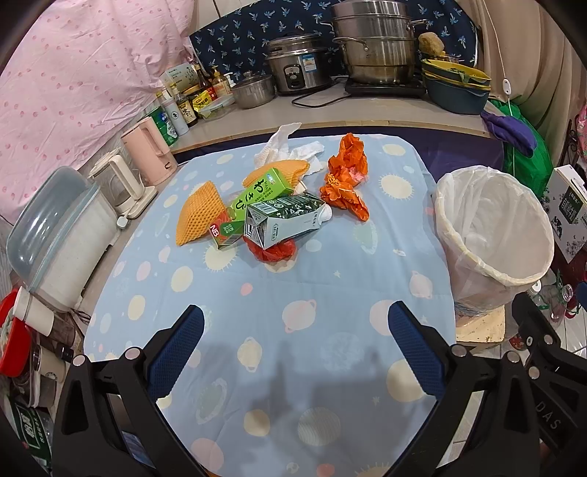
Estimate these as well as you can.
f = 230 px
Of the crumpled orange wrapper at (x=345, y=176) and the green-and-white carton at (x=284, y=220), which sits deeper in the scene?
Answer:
The crumpled orange wrapper is deeper.
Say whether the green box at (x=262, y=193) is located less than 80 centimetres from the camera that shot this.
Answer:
yep
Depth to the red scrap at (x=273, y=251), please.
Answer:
30.4 centimetres from the camera.
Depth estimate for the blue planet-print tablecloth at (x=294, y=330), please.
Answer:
Depth: 25.8 centimetres.
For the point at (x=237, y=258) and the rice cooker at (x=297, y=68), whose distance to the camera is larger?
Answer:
The rice cooker at (x=297, y=68), I'd say.
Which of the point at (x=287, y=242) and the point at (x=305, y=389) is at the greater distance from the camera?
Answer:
Looks like the point at (x=287, y=242).
